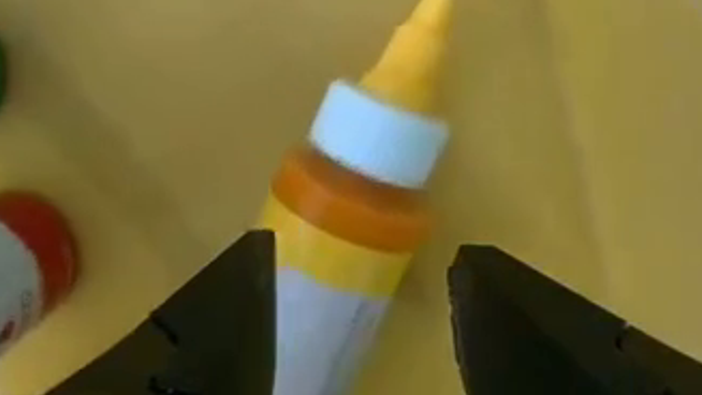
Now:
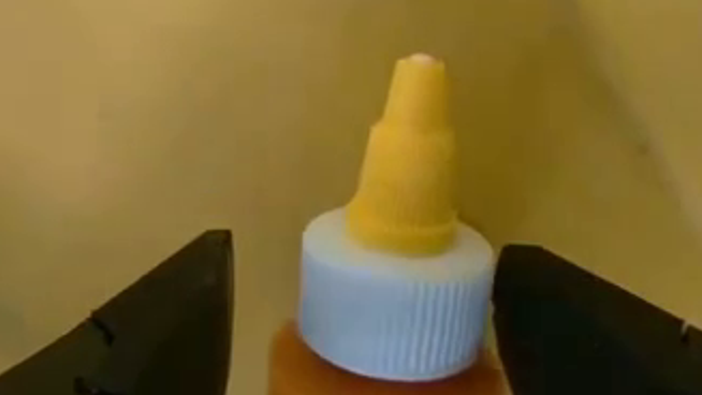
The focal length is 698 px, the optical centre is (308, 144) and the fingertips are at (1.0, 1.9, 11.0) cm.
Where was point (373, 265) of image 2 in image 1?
[373, 106]
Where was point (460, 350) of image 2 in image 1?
[415, 173]
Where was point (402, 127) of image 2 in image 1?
[418, 30]
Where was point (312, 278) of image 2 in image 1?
[329, 104]
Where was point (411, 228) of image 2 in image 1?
[403, 97]
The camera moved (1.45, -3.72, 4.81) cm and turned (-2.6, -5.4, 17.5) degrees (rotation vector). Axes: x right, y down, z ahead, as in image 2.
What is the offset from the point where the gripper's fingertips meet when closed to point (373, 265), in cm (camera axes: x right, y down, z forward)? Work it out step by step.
Same point in image 1: (373, 106)
Lens distortion: small
Without the rotation = (373, 106) rotated by (2.6, 5.4, -17.5) degrees = (420, 46)
Parallax in y = 46 - 265 = -219 px
Pixels from centre = 46 - 144 = -98 px
Depth = (focal length * move down - pixels from centre * move ahead) / parallax = (698 * (-3.72) - (-98) * 4.81) / (-219) = (-2596.56 - (-471.38)) / (-219) = -2125.18 / (-219) = 9.7 cm
Right of the camera = (x - centre x) * depth / focal length = (373 - 308) * 9.7 / 698 = 0.9 cm
Down from the camera = (y - centre y) * depth / focal length = (265 - 144) * 9.7 / 698 = 1.7 cm
Offset = (right, down, depth) - fingertips = (0.9, 1.7, 9.7) - (1.0, 1.9, 11.0) = (-0.1, -0.2, -1.3) cm
Is that point where the fingertips would close? yes
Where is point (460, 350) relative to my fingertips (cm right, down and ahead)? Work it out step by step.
Same point in image 1: (415, 173)
Lens distortion: small
Without the rotation = (415, 173) rotated by (2.6, 5.4, -17.5) degrees = (482, 98)
Parallax in y = 98 - 350 = -252 px
Pixels from centre = 98 - 144 = -46 px
Depth = (focal length * move down - pixels from centre * move ahead) / parallax = (698 * (-3.72) - (-46) * 4.81) / (-252) = (-2596.56 - (-221.26)) / (-252) = -2375.3 / (-252) = 9.4 cm
Right of the camera = (x - centre x) * depth / focal length = (460 - 308) * 9.4 / 698 = 2.0 cm
Down from the camera = (y - centre y) * depth / focal length = (350 - 144) * 9.4 / 698 = 2.8 cm
Offset = (right, down, depth) - fingertips = (2.0, 2.8, 9.4) - (1.0, 1.9, 11.0) = (1.0, 0.9, -1.6) cm
Is that point where the fingertips would close? yes
